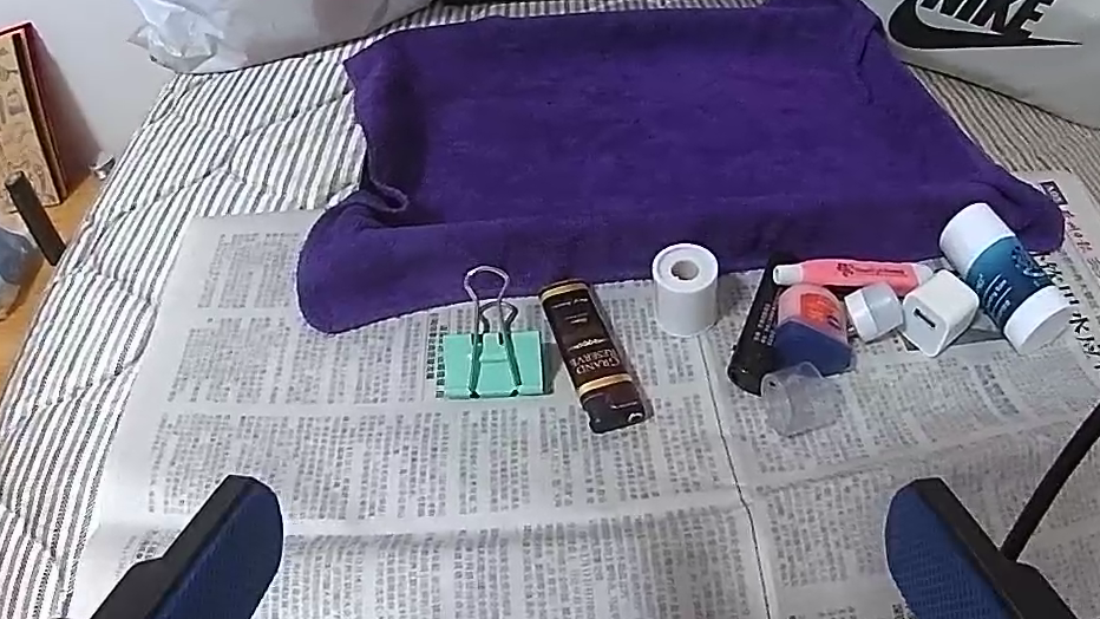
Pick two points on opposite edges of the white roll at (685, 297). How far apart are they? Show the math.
True size ≈ 4.1 cm
Opposite edges: (684, 243), (687, 337)
Size in the image = √((687 − 684)² + (337 − 243)²) = 94 px
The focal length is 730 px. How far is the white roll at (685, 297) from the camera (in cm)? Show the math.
Depth = focal length × true size / size in the image = 730 × 4.1 / 94 = 31.8 cm
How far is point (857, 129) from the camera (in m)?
0.428
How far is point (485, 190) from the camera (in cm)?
38.8
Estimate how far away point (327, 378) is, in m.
0.308
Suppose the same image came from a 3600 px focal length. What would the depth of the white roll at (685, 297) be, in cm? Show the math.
Depth = focal length × true size / size in the image = 3600 × 4.1 / 94 = 157.0 cm
